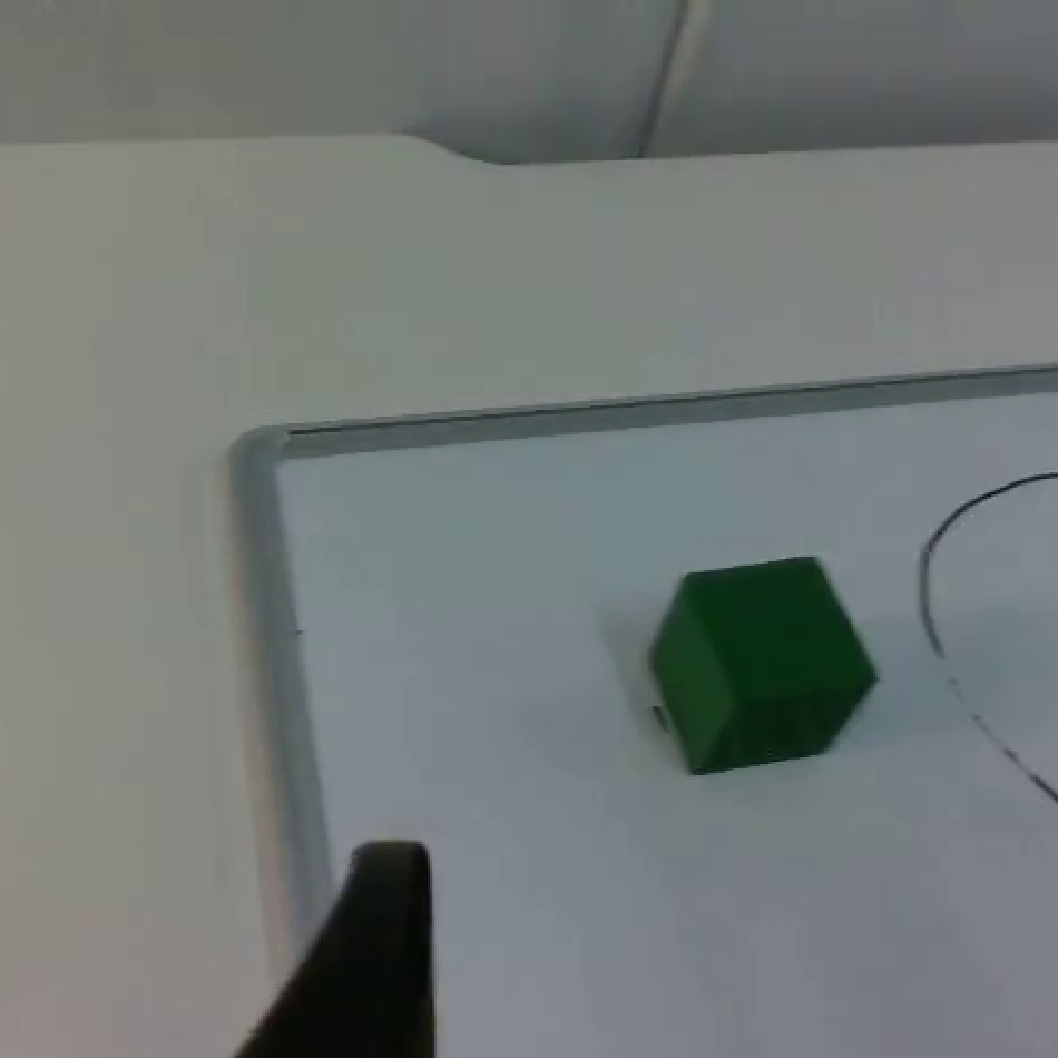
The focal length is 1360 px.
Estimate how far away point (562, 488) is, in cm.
53.5
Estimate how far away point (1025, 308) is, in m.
0.638
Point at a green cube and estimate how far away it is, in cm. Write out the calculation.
Location: (762, 664)
Opposite edges: (656, 681), (862, 645)
Size in the image = √((862 − 656)² + (681 − 645)²) = 209 px
Real size ≈ 7.1 cm
Depth = focal length × real size / size in the image = 1360 × 7.1 / 209 = 46.2 cm
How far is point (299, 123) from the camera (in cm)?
67.6
